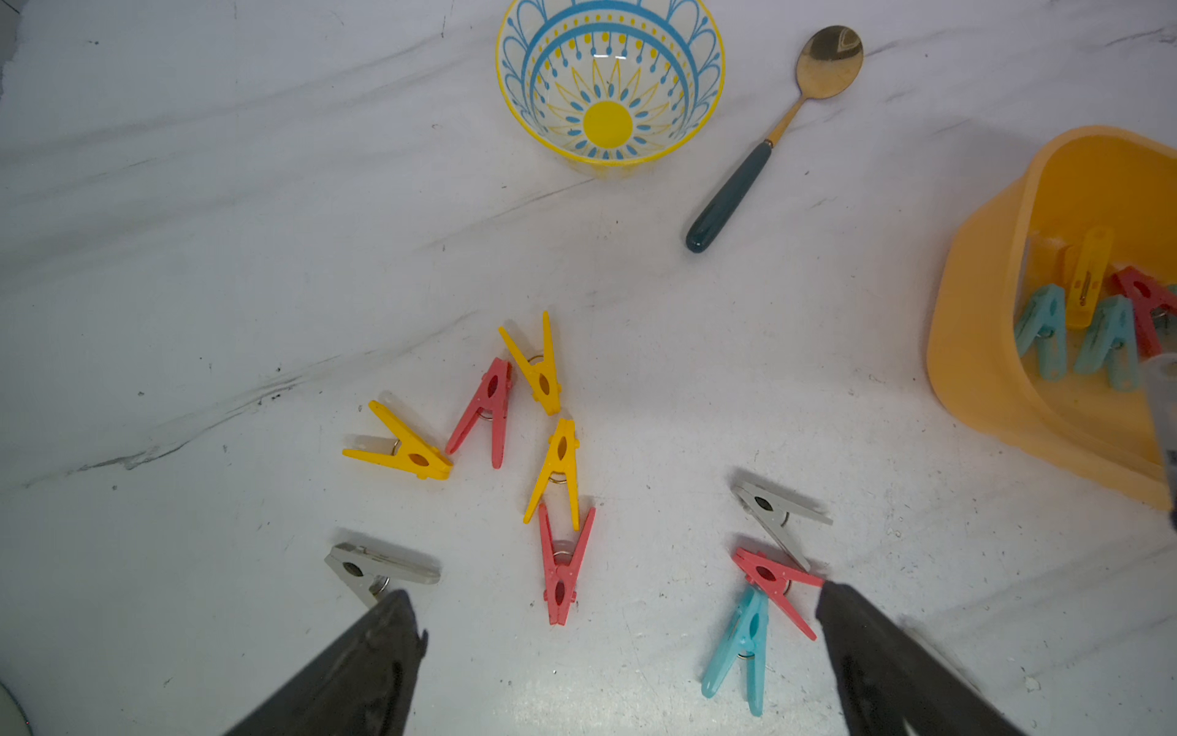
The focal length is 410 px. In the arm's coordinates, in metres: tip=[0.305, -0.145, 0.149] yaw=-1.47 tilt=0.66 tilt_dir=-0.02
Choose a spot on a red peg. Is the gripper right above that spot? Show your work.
Red peg: at (563, 567)
Spot straight below the gripper: (582, 518)
Gap right in the picture ≈ -0.010 m
Gap up in the picture ≈ -0.022 m
Picture right, in the arm's axes = (cos(yaw), sin(yaw)) = (cos(-1.47), sin(-1.47)) = (0.101, -0.995)
Picture up, in the arm's axes = (-sin(yaw), cos(yaw)) = (0.995, 0.101)
Move = gap right × picture right + gap up × picture up = -0.010 × (0.101, -0.995) + (-0.022) × (0.995, 0.101) = (-0.023, 0.008) m
Target = tip + move = (0.305, -0.145) + (-0.023, 0.008) = (0.282, -0.137) m
Length of the move = √((-0.023)² + 0.008²) = 0.024 m
Lined up (within 0.02 m)? 0.024 ≥ 0.02, so no
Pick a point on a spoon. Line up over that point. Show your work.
Spoon: at (751, 185)
Spot straight below the gripper: (582, 518)
Gap right in the picture ≈ 0.109 m
Gap up in the picture ≈ 0.190 m
Picture right, in the arm's axes = (cos(yaw), sin(yaw)) = (cos(-1.47), sin(-1.47)) = (0.101, -0.995)
Picture up, in the arm's axes = (-sin(yaw), cos(yaw)) = (0.995, 0.101)
Move = gap right × picture right + gap up × picture up = 0.109 × (0.101, -0.995) + 0.190 × (0.995, 0.101) = (0.200, -0.089) m
Target = tip + move = (0.305, -0.145) + (0.200, -0.089) = (0.505, -0.234) m
Length of the move = √(0.200² + (-0.089)²) = 0.219 m
Lined up before moving (within 0.02 m)? 0.219 ≥ 0.02, so no
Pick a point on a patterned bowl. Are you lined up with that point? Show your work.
Patterned bowl: at (607, 83)
Spot straight below the gripper: (582, 518)
Gap right in the picture ≈ 0.015 m
Gap up in the picture ≈ 0.247 m
Picture right, in the arm's axes = (cos(yaw), sin(yaw)) = (cos(-1.47), sin(-1.47)) = (0.101, -0.995)
Picture up, in the arm's axes = (-sin(yaw), cos(yaw)) = (0.995, 0.101)
Move = gap right × picture right + gap up × picture up = 0.015 × (0.101, -0.995) + 0.247 × (0.995, 0.101) = (0.247, 0.010) m
Target = tip + move = (0.305, -0.145) + (0.247, 0.010) = (0.552, -0.135) m
Length of the move = √(0.247² + 0.010²) = 0.247 m
Lined up (within 0.02 m)? 0.247 ≥ 0.02, so no
